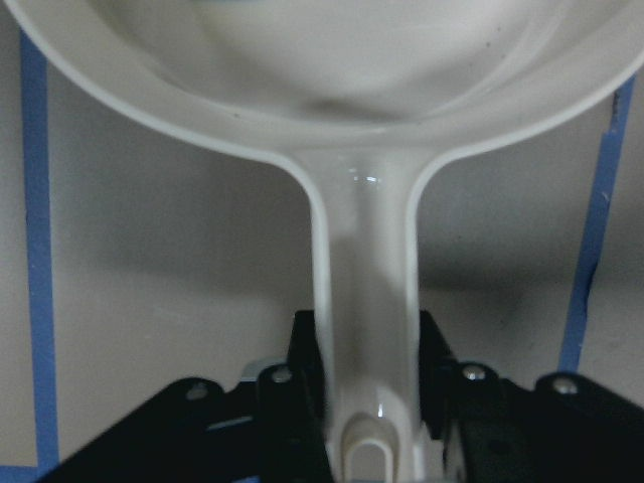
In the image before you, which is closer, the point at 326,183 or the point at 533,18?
the point at 326,183

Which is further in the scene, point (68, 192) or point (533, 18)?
point (68, 192)

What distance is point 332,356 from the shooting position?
0.137 meters

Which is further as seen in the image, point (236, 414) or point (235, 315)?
point (235, 315)

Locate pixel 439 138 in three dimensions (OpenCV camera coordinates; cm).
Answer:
(3.6, -3.3, 14.9)

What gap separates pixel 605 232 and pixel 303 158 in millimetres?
149

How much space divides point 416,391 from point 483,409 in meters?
0.041

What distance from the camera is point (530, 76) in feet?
0.532

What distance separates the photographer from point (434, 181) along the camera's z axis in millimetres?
201

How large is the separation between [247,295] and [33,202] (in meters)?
0.096

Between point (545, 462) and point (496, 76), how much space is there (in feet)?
0.438

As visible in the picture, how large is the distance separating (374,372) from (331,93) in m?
0.105

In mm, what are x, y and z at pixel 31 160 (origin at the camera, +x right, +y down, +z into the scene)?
(-121, -33, 190)

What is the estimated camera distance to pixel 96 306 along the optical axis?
19.7cm

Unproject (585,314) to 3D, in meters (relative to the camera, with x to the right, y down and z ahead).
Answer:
(0.118, 0.034, 0.212)

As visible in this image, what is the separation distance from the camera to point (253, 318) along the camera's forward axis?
20.2cm

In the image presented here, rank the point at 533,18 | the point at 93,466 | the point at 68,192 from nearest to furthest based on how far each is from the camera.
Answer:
1. the point at 93,466
2. the point at 533,18
3. the point at 68,192

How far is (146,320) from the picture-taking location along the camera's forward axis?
0.653 feet

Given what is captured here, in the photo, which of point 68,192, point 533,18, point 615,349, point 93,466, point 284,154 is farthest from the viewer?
point 615,349

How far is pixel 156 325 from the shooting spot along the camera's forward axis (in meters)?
0.199

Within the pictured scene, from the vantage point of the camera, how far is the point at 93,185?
19.3 cm

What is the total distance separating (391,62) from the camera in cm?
17.8

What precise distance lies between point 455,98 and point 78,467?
0.536 feet
